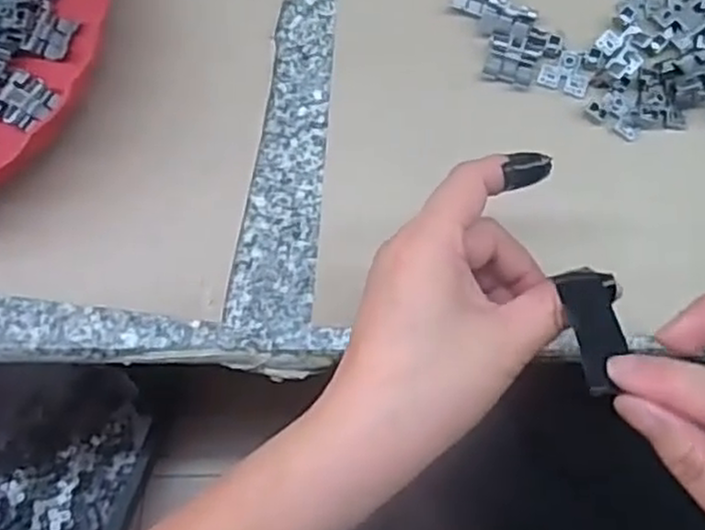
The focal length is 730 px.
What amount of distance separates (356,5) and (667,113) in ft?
0.63

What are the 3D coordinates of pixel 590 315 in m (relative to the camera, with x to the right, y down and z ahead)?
(0.086, 0.016, 0.264)

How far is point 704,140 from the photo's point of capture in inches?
15.05

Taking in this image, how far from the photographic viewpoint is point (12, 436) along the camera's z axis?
1153 mm

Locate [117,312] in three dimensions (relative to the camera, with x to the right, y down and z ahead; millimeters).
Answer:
(-120, 21, 398)

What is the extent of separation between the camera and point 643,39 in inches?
15.37

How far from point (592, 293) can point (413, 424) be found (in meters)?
0.08

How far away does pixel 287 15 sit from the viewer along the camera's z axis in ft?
1.40

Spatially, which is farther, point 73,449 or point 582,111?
point 73,449

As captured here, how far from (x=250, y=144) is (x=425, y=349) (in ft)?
0.64

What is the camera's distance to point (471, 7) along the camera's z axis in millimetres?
412

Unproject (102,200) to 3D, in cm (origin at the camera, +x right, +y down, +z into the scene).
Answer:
(-13.4, -3.8, 40.5)

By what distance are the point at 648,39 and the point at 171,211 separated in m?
0.28

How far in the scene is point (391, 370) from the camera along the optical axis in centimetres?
26.2

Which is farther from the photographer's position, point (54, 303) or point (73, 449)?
point (73, 449)

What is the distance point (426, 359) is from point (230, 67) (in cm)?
23.4

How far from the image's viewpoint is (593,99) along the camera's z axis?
15.38 inches

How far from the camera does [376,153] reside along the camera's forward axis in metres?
0.40

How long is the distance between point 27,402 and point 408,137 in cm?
93.6

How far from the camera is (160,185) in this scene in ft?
1.33
